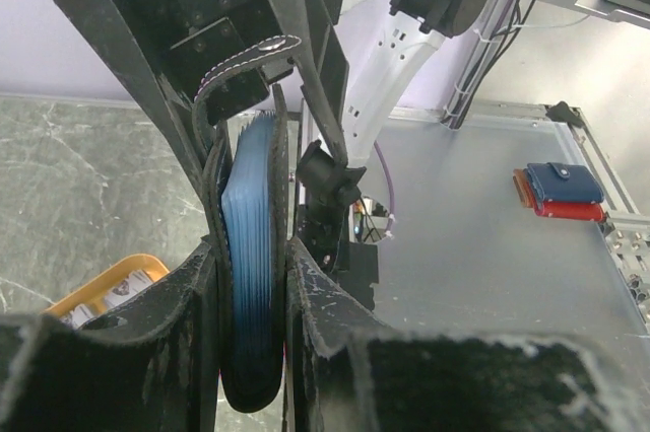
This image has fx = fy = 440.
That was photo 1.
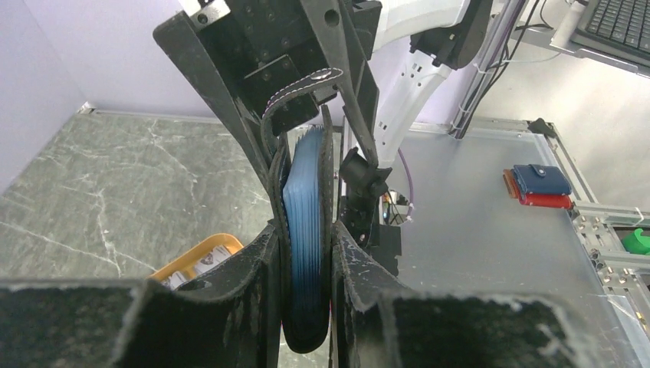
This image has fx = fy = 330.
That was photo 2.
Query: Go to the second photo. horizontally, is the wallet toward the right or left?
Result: Right.
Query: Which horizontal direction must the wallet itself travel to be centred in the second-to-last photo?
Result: Left.
